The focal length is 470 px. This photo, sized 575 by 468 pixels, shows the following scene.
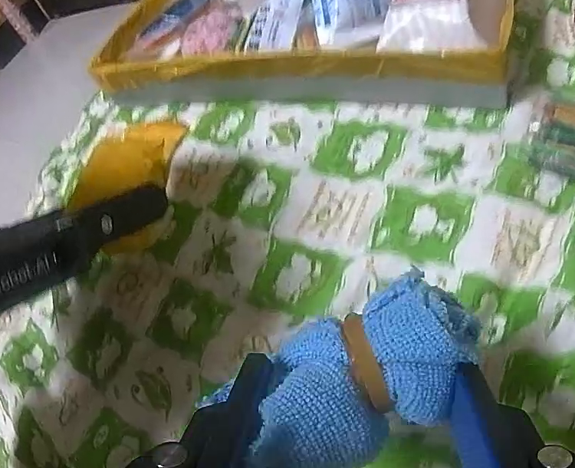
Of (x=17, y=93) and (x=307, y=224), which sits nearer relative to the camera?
(x=307, y=224)

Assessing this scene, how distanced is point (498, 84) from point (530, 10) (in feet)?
0.349

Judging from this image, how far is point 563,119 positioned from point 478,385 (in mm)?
172

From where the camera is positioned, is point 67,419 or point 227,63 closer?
point 67,419

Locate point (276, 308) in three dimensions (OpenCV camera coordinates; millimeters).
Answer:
(-5, 34, 216)

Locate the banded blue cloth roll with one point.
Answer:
[364, 380]

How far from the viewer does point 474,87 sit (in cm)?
21.6

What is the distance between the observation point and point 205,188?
10.61 inches

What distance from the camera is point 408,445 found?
15.7cm

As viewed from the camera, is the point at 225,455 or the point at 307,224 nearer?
the point at 225,455

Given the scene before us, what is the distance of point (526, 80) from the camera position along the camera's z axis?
0.751 ft

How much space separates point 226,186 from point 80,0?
240.6 centimetres

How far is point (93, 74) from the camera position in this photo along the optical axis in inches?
12.42

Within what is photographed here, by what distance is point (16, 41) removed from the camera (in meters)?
2.212

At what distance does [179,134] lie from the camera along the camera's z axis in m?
0.235

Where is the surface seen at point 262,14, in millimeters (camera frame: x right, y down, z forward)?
(-21, -147, 295)

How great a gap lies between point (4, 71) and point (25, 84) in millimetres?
532

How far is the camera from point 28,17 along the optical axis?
2198 millimetres
